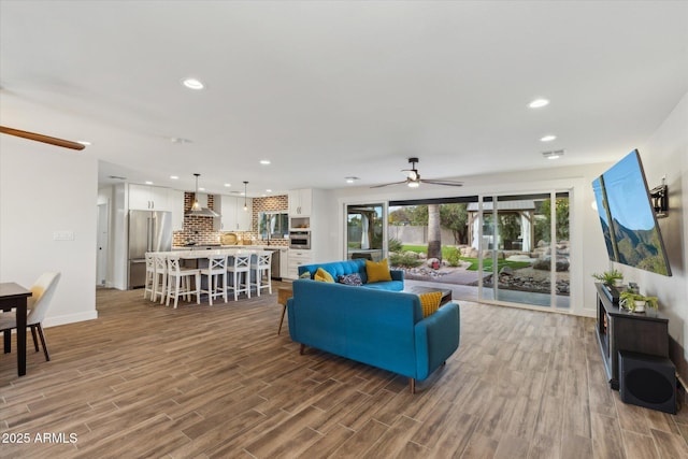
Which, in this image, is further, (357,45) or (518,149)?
(518,149)

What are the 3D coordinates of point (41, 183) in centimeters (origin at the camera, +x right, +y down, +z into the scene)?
(-401, -61, 421)

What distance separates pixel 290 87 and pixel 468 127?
1901 millimetres

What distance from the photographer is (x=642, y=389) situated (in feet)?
8.05

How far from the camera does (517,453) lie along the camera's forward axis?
6.32 ft

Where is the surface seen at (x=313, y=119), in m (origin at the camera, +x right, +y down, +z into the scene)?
(-0.30, -1.07, 3.11)

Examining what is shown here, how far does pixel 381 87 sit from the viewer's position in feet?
7.91

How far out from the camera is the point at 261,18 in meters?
1.64

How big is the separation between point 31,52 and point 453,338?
12.5 feet

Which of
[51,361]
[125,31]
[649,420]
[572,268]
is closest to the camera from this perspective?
[125,31]

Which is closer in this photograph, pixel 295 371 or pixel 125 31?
pixel 125 31

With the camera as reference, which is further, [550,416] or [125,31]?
[550,416]

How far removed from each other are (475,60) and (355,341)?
244 cm

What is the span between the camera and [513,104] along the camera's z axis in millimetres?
2695

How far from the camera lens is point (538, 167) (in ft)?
17.1

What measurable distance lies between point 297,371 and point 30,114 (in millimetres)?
3495

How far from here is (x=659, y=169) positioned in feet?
10.8

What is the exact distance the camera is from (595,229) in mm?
4992

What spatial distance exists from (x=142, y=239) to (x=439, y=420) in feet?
24.1

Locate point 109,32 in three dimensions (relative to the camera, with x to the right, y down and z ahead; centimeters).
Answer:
(-129, -108, 175)

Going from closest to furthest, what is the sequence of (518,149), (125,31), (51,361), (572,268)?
(125,31) → (51,361) → (518,149) → (572,268)

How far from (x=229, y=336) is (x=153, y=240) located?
15.6 feet

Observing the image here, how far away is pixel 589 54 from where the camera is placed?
1931mm
